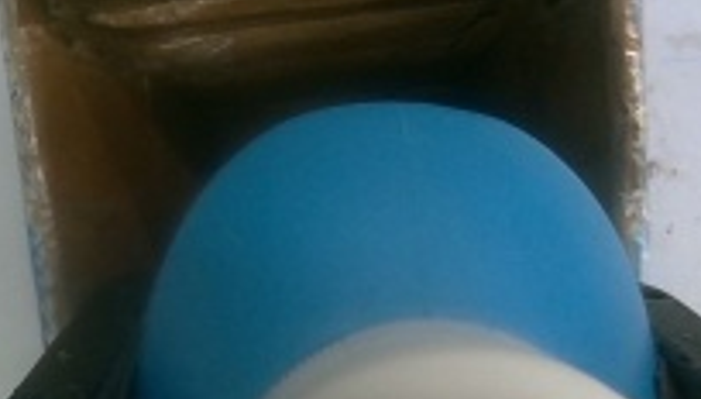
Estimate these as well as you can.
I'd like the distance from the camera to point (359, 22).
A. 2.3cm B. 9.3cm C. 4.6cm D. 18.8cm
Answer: D.
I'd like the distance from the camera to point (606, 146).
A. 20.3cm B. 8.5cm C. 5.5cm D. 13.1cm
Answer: D.
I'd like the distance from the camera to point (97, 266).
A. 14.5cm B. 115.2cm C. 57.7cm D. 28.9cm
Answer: A.
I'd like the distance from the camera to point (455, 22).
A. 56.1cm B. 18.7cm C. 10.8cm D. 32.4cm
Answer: B.
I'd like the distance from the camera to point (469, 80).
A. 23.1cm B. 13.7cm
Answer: A.
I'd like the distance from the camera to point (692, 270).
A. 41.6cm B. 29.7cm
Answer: B.
